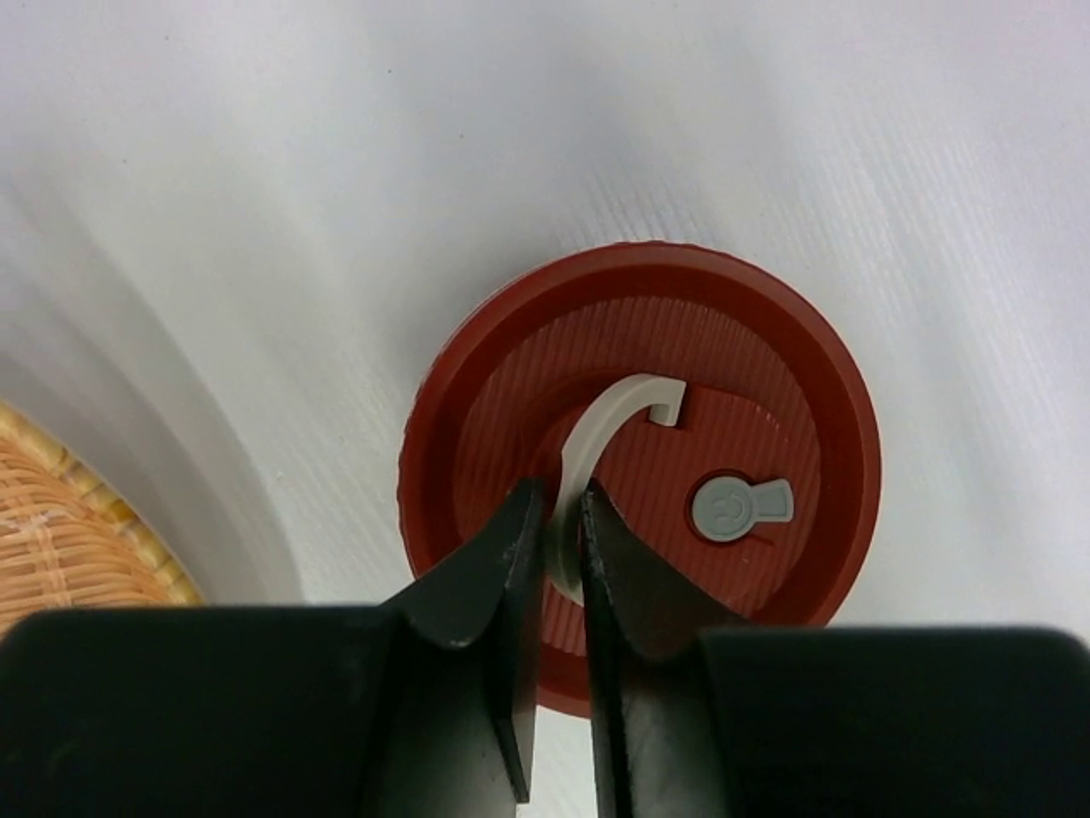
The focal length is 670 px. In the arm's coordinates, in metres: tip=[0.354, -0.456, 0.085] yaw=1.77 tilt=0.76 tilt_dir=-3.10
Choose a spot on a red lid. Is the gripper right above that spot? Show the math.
Red lid: at (777, 404)
Where the gripper would land: (557, 495)
Offset right in the image ≈ 0.053 m
Offset up in the image ≈ 0.019 m
Image right, in the arm's axes = (cos(yaw), sin(yaw)) = (cos(1.77), sin(1.77)) = (-0.198, 0.980)
Image up, in the arm's axes = (-sin(yaw), cos(yaw)) = (-0.980, -0.198)
Move = offset right · image right + offset up · image up = 0.053 · (-0.198, 0.980) + 0.019 · (-0.980, -0.198) = (-0.029, 0.048) m
Target = tip + move = (0.354, -0.456) + (-0.029, 0.048) = (0.325, -0.408) m
Distance to move = √((-0.029)² + 0.048²) = 0.056 m
Lined up (within 0.02 m)? 0.056 ≥ 0.02, so no
